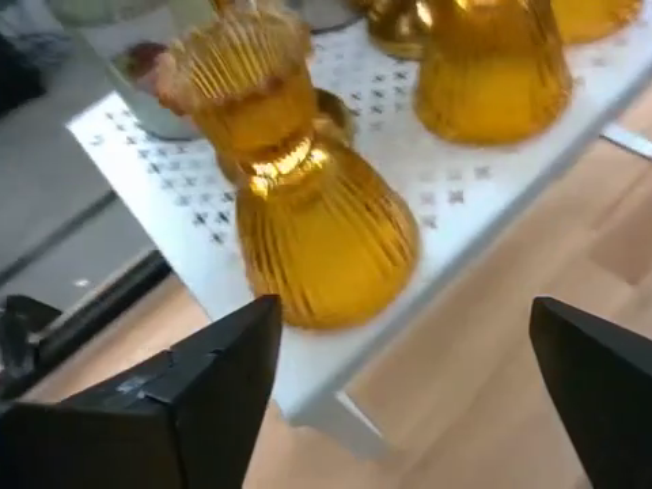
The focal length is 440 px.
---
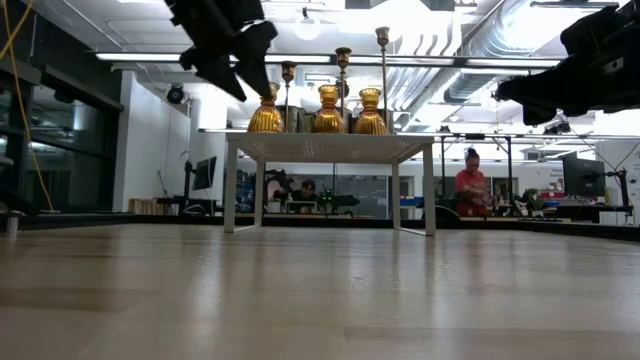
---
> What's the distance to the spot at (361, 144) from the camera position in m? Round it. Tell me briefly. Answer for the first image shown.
About 0.20 metres.
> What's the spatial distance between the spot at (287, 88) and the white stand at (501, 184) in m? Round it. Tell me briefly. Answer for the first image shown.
Roughly 0.09 metres in a straight line.
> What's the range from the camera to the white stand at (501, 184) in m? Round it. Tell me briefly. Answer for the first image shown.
About 0.17 metres.
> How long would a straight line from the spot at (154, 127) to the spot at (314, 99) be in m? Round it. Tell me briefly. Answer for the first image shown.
My estimate is 0.13 metres.
